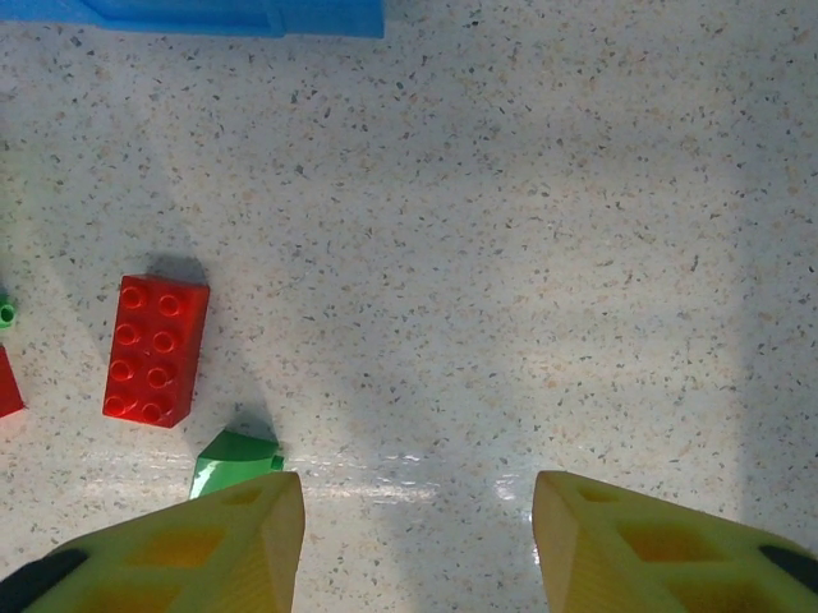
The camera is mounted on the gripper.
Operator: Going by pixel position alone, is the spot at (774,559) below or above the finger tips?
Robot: below
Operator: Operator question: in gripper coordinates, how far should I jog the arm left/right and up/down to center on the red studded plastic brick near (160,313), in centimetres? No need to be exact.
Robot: left 11 cm, then down 2 cm
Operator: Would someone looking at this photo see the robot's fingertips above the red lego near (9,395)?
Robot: no
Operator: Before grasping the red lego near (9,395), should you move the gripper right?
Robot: no
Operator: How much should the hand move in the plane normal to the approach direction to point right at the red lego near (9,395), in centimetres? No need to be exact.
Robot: left 19 cm, then down 6 cm
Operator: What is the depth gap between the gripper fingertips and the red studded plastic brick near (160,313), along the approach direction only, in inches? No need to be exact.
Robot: 5 in
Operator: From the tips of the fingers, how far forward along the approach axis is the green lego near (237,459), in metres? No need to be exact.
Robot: 0.10 m
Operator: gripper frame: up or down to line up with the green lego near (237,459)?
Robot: down
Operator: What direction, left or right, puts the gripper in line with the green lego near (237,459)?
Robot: left
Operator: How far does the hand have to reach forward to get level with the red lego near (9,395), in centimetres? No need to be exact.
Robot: 12 cm
